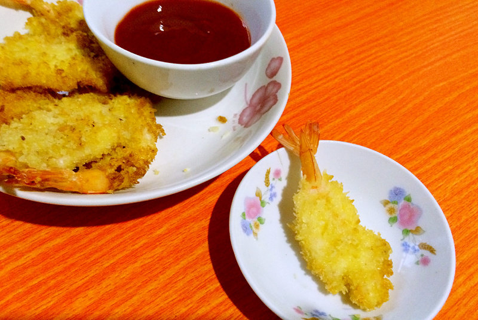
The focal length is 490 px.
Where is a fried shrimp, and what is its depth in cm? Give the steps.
Position in the image: (334, 230)
Opposite edges: (284, 126), (372, 307)
Size in the image = sqrt((372 - 284)**2 + (307 - 126)**2) = 201 px
Physical size ~ 10.3 cm
Depth = focal length * physical size / size in the image = 490 * 10.3 / 201 = 25.1 cm
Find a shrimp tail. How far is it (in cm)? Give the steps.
Position in the image: (63, 180)
Opposite edges: (11, 174), (109, 183)
Size in the image = sqrt((109 - 11)**2 + (183 - 174)**2) = 98 px
Physical size ~ 4.5 cm
Depth = focal length * physical size / size in the image = 490 * 4.5 / 98 = 22.5 cm
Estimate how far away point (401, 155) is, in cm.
30.0
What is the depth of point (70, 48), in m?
0.271
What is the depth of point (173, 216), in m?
0.258
